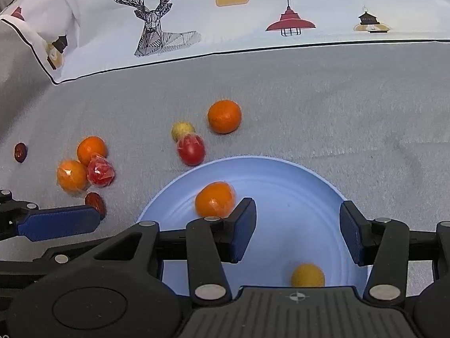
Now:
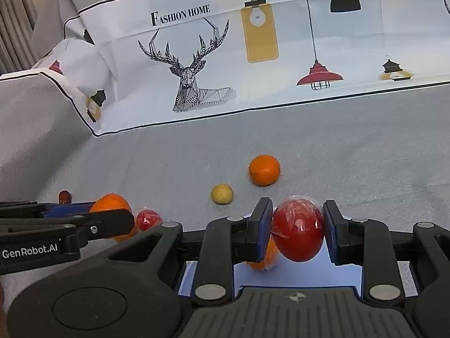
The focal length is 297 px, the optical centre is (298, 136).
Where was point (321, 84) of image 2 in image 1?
[292, 31]
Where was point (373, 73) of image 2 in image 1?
[348, 23]
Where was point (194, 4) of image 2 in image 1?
out of view
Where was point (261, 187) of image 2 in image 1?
[220, 135]
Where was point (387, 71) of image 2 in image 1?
[363, 23]
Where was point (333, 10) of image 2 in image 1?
out of view
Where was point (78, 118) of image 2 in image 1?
[38, 65]
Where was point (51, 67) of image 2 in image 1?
[13, 13]
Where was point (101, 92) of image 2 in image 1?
[63, 37]
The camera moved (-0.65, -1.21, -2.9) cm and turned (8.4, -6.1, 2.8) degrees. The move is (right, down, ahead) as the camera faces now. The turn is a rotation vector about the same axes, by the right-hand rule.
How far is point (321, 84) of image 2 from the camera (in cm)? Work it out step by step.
Match in image 1: (292, 31)
Lens distortion: too large to triangulate
Depth by eye: about 51.8 cm
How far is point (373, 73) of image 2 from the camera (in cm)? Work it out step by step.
Match in image 1: (348, 23)
Lens distortion: too large to triangulate
Depth by eye: about 52.4 cm
